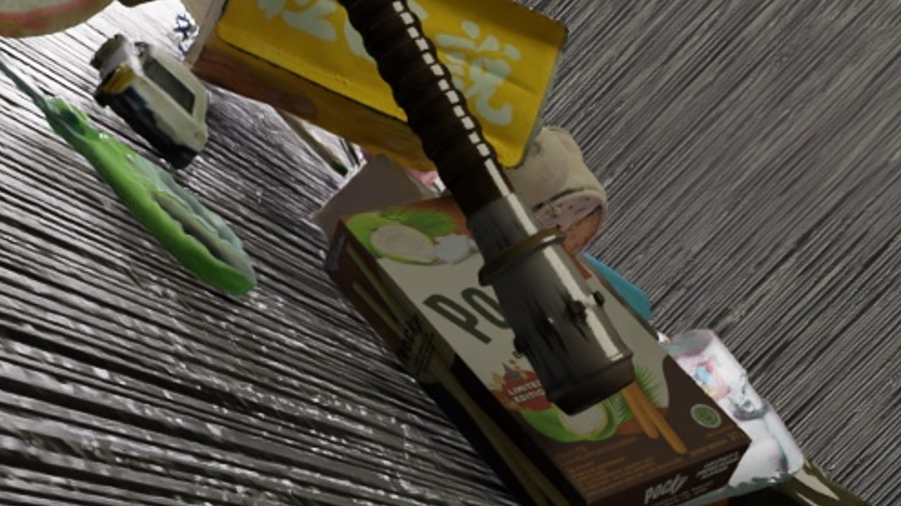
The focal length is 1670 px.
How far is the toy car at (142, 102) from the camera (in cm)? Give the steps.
Opposite edges: (100, 46), (207, 142)
Real size ≈ 6.1 cm
Size in pixels = √((207 - 100)² + (142 - 46)²) = 144 px
Depth = focal length × real size / size in pixels = 1670 × 6.1 / 144 = 70.7 cm
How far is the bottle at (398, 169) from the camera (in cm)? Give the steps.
Opposite edges: (364, 157), (444, 190)
Real size ≈ 5.8 cm
Size in pixels = √((444 - 364)² + (190 - 157)²) = 87 px
Depth = focal length × real size / size in pixels = 1670 × 5.8 / 87 = 111.3 cm
